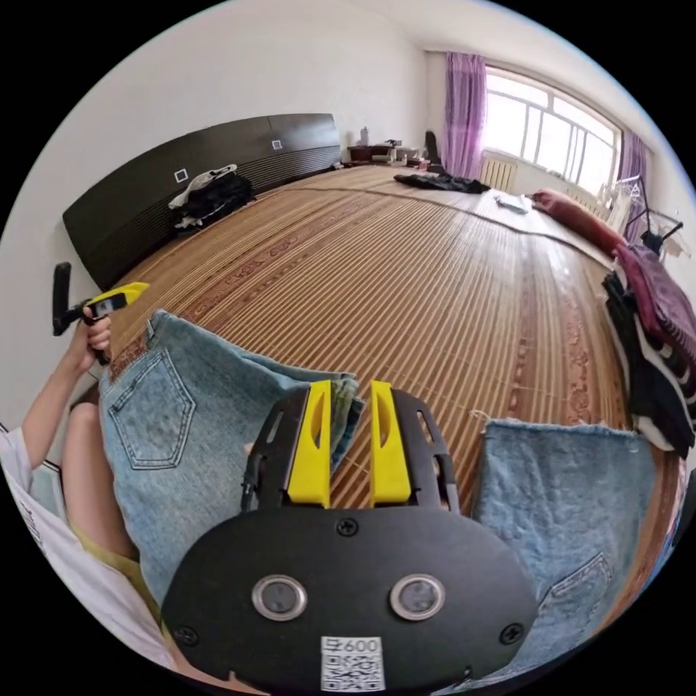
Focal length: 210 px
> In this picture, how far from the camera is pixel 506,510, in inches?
About 5.4 in
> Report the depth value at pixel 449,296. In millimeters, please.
About 385 mm
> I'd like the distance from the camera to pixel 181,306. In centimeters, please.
About 45.1 cm
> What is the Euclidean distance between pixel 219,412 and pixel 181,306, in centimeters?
About 37.4 cm
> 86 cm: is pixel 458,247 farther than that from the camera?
No
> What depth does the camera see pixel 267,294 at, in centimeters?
About 42.9 cm
